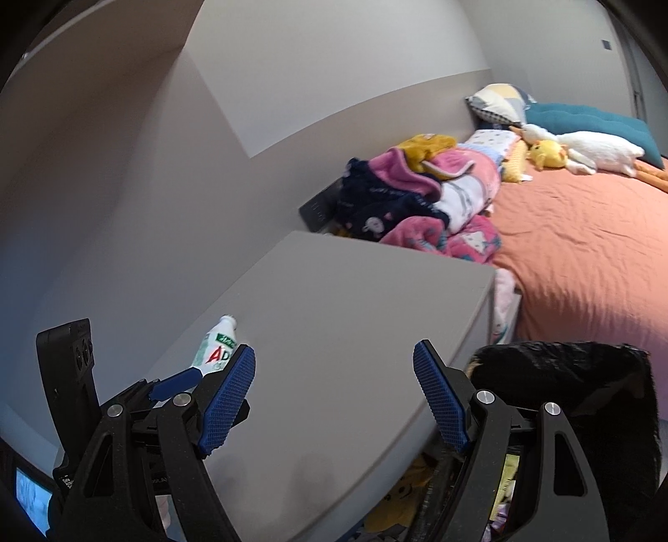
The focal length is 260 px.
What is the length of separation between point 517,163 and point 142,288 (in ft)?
4.793

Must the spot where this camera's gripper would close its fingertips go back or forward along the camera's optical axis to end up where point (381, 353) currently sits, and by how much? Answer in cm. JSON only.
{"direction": "forward", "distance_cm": 15.3}

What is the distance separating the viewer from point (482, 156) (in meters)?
0.729

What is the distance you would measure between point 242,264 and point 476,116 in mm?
1713

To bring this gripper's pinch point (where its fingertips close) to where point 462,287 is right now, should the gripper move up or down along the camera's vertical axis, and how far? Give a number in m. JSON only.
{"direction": "up", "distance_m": 0.030}

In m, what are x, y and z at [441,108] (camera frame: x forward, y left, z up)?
(0.971, -0.529, 0.860)

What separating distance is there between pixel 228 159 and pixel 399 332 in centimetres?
50.0

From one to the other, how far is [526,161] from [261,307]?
1.351m

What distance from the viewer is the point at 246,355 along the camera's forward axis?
10.7 cm

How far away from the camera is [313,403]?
10.59 inches

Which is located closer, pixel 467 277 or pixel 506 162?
pixel 467 277

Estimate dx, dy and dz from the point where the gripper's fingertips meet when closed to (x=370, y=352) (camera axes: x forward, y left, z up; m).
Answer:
(0.160, -0.041, -0.046)

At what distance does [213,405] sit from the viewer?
0.074 meters

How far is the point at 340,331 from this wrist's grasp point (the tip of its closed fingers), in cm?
20.8

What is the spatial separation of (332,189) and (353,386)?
1.854ft

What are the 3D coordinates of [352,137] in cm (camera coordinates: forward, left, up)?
(69.3, -5.4, 44.0)

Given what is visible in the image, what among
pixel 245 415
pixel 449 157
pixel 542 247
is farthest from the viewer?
pixel 449 157

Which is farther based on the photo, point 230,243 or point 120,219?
point 230,243

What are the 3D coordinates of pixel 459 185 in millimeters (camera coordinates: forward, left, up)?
(641, -361, 279)

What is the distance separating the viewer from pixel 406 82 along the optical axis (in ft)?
2.570

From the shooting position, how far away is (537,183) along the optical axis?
0.777 metres

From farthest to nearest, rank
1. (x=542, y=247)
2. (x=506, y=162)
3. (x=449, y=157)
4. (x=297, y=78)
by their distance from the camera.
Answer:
(x=506, y=162)
(x=449, y=157)
(x=542, y=247)
(x=297, y=78)

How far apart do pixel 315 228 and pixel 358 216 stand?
13.8 centimetres

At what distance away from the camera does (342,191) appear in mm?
632

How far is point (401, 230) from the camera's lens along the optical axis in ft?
1.605

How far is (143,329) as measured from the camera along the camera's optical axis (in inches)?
17.76
